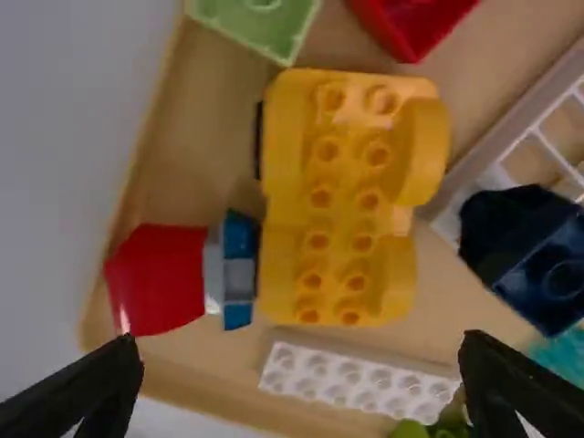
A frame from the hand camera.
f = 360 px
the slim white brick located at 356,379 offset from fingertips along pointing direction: 54 millimetres
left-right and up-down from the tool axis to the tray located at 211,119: 33 millimetres to the left and 49 millimetres up
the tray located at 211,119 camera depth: 132 millimetres
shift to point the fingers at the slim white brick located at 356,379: 27 millimetres to the right and 74 millimetres down
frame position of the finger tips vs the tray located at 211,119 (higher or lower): lower
